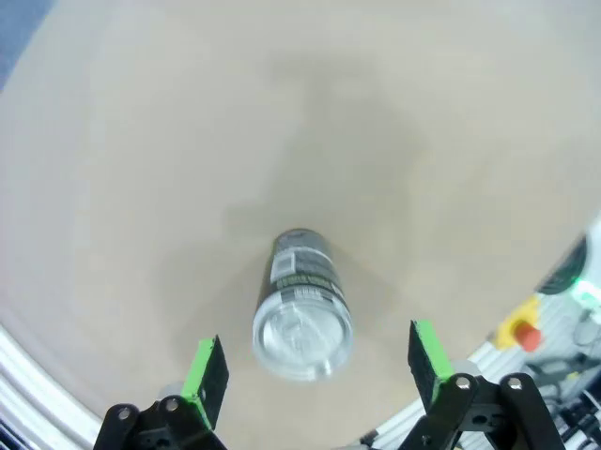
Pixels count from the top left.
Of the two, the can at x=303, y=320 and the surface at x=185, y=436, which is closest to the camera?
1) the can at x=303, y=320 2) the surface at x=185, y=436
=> 2
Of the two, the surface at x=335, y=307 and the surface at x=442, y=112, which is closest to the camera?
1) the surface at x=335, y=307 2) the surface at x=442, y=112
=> 1
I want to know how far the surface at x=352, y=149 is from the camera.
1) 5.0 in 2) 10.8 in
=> 2
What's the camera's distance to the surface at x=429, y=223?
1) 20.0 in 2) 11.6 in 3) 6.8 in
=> 2
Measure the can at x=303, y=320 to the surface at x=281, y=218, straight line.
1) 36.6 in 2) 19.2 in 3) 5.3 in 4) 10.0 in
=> 3
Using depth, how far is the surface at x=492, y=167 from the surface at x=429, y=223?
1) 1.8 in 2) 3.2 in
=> 2
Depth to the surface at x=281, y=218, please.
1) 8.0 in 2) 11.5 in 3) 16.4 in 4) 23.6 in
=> 2
